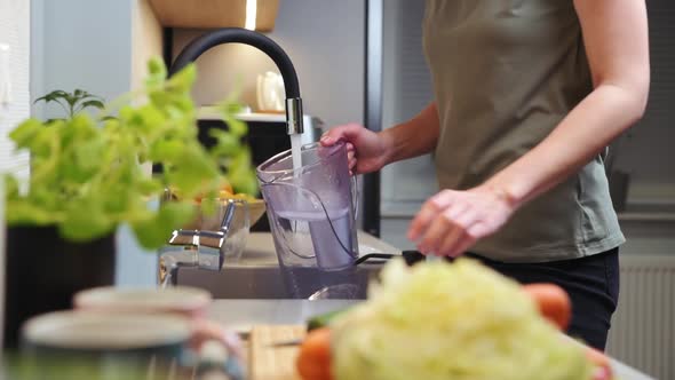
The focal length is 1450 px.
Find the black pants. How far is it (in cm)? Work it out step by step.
Location: (580, 289)
Endpoints: (467, 254), (616, 308)
Size in pixels = √((616 - 467)² + (308 - 254)²) = 158 px
True size ≈ 26.4 cm
Depth = focal length · true size / size in pixels = 1450 · 26.4 / 158 = 242.3 cm
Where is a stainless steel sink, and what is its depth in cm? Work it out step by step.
Location: (282, 283)
Endpoints: (176, 280), (373, 278)
Size in pixels = √((373 - 176)² + (280 - 278)²) = 197 px
True size ≈ 38.5 cm
Depth = focal length · true size / size in pixels = 1450 · 38.5 / 197 = 283.4 cm
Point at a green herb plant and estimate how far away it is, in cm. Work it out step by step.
Location: (116, 159)
Endpoints: (8, 191), (246, 132)
Size in pixels = √((246 - 8)² + (191 - 132)²) = 245 px
True size ≈ 27.7 cm
Depth = focal length · true size / size in pixels = 1450 · 27.7 / 245 = 163.9 cm
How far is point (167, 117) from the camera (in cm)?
166.6
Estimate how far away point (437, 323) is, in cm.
151.7
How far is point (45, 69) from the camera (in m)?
2.945
